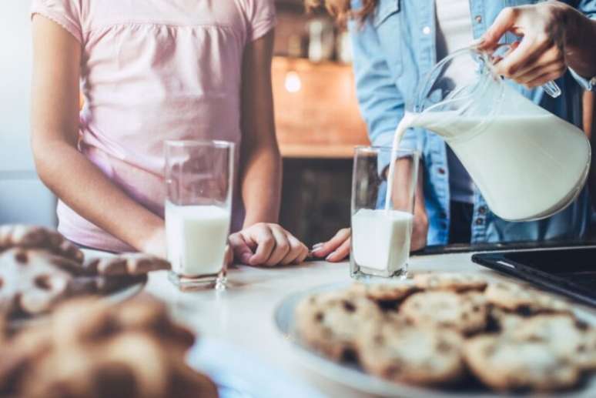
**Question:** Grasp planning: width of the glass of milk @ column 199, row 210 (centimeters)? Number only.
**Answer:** 6.0

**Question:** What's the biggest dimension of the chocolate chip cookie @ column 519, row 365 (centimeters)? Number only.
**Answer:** 8.7

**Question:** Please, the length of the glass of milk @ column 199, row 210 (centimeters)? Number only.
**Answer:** 14.0

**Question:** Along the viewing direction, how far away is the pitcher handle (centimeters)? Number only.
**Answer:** 105.2

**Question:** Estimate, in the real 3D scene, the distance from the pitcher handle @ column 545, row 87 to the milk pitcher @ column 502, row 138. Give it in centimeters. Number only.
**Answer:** 12.4

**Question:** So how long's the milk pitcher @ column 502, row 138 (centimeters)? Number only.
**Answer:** 20.8

